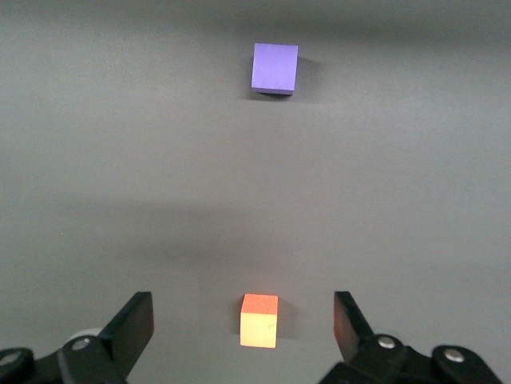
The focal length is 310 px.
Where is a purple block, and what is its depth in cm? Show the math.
Position in the image: (274, 71)
Edges: (272, 92), (276, 45)
Size in pixels = sqrt((276 - 272)^2 + (92 - 45)^2) = 47 px
True size ≈ 6.4 cm
Distance from the camera = focal length * true size / size in pixels = 310 * 6.4 / 47 = 42.2 cm
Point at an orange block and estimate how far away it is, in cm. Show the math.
Position in the image: (258, 327)
Edges: (240, 319), (276, 321)
Size in pixels = sqrt((276 - 240)^2 + (321 - 319)^2) = 36 px
True size ≈ 6.0 cm
Distance from the camera = focal length * true size / size in pixels = 310 * 6.0 / 36 = 51.7 cm
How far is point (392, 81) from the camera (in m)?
0.480
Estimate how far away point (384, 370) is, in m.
0.091
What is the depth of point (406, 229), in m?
0.522
